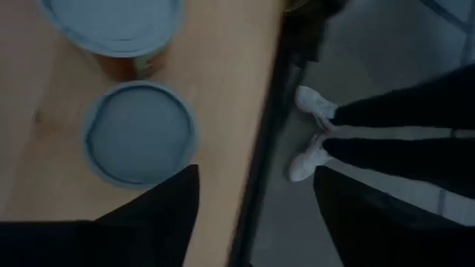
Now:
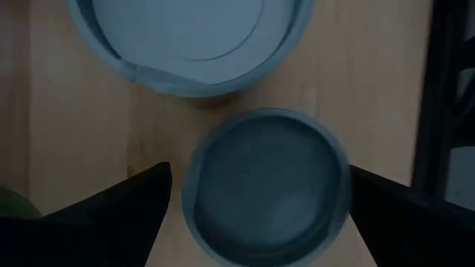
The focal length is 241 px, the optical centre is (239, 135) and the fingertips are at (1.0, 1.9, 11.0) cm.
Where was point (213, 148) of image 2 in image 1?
[109, 98]
